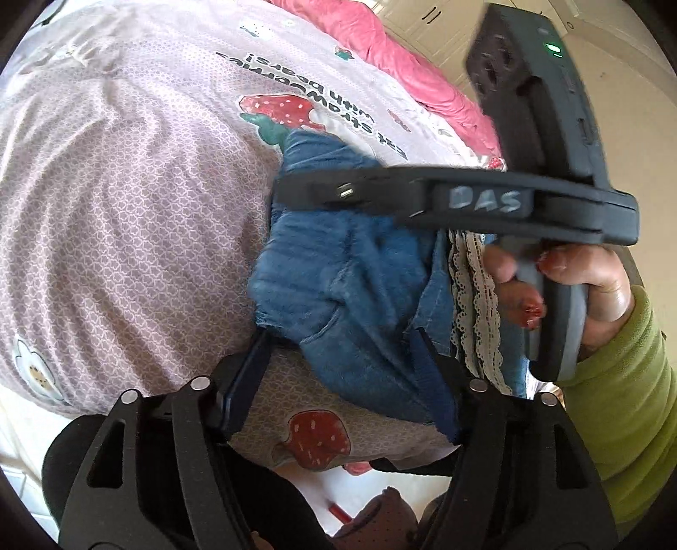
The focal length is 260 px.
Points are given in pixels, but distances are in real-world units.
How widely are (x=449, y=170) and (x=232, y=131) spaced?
0.130 metres

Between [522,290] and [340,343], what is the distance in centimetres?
9.5

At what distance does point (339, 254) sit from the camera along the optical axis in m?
0.114

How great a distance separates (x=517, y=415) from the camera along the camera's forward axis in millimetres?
58

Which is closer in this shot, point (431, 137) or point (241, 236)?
point (241, 236)

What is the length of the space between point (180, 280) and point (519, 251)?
15.4cm

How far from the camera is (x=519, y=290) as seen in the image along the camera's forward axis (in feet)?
0.362

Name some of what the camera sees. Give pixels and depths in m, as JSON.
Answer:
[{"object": "pink strawberry bedspread", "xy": [127, 190], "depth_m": 0.088}, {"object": "pink blanket", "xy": [402, 55], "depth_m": 0.626}]

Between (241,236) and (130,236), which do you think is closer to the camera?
(130,236)

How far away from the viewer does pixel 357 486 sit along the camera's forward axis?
0.523 meters

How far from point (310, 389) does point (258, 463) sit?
0.153ft

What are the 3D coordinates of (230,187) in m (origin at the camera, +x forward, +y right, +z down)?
(0.122, -0.055, -0.043)

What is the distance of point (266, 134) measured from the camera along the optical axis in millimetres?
161

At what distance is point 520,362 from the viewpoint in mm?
225

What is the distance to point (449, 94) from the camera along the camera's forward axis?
2.394ft

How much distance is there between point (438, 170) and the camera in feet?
0.219

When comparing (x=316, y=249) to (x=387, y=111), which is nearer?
(x=316, y=249)

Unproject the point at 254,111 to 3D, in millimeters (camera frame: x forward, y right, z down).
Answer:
(171, -66, -125)
